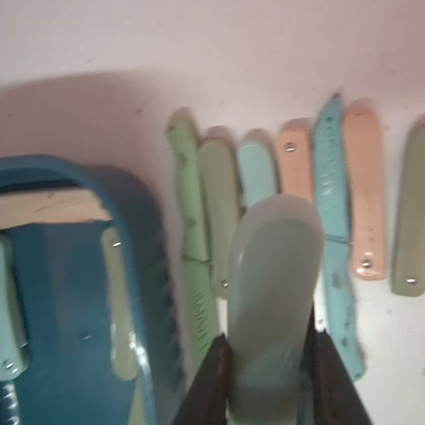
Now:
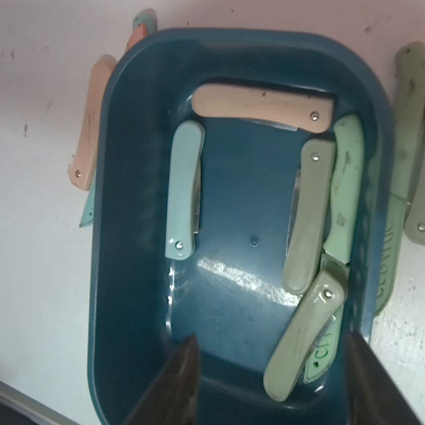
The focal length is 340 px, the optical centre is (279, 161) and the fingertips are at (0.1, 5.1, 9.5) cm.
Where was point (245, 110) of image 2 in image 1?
[36, 215]
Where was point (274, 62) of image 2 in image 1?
[37, 173]
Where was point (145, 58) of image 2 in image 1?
out of view
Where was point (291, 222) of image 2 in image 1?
[110, 311]
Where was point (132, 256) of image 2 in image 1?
out of view
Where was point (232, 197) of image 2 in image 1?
[53, 299]
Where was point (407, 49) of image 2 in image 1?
[171, 126]
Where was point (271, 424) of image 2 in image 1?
out of view
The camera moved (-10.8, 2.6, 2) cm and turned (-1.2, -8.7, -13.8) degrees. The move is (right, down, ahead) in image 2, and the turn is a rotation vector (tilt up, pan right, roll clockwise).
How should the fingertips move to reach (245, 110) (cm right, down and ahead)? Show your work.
In image 1: (36, 215)
Lens distortion: small
With the camera's turn undone = (36, 215) rotated by (1.2, 8.7, 13.8) degrees = (102, 155)
Disparity in x = 102 - 245 = -143 px
Pixels from centre = 102 - 279 = -177 px
Depth = (focal length · move right - pixels from centre · move ahead) / disparity = (340 · (-10.8) - (-177) · 2) / (-143) = (-3672 - (-354)) / (-143) = -3318 / (-143) = 23.2 cm
Right of the camera ≈ -2.3 cm
Down from the camera ≈ -3.2 cm
From the fingertips = (right, down, depth) - fingertips = (-2.3, -3.2, 23.2) - (0.1, 5.1, 9.5) = (-2.4, -8.3, 13.7) cm
Is that point where the fingertips would close? no
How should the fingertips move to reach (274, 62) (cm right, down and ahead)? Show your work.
In image 1: (37, 173)
Lens distortion: small
With the camera's turn undone = (37, 173) rotated by (1.2, 8.7, 13.8) degrees = (112, 118)
Disparity in x = 112 - 274 = -162 px
Pixels from centre = 112 - 279 = -167 px
Depth = (focal length · move right - pixels from centre · move ahead) / disparity = (340 · (-10.8) - (-167) · 2) / (-162) = (-3672 - (-334)) / (-162) = -3338 / (-162) = 20.6 cm
Right of the camera ≈ -0.3 cm
Down from the camera ≈ -5.6 cm
From the fingertips = (right, down, depth) - fingertips = (-0.3, -5.6, 20.6) - (0.1, 5.1, 9.5) = (-0.4, -10.7, 11.1) cm
Is that point where the fingertips would close? no
